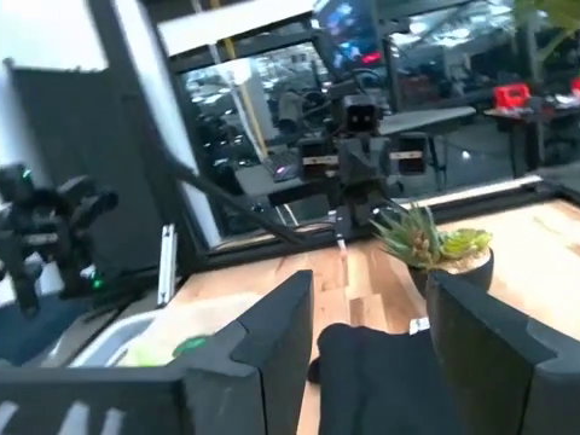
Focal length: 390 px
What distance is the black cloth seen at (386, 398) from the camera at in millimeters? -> ~336 mm.
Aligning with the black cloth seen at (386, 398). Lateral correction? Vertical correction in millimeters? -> 30 mm right, then 207 mm down.
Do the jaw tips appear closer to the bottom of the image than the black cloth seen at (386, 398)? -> No.
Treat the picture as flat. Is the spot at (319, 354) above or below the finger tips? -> Below.
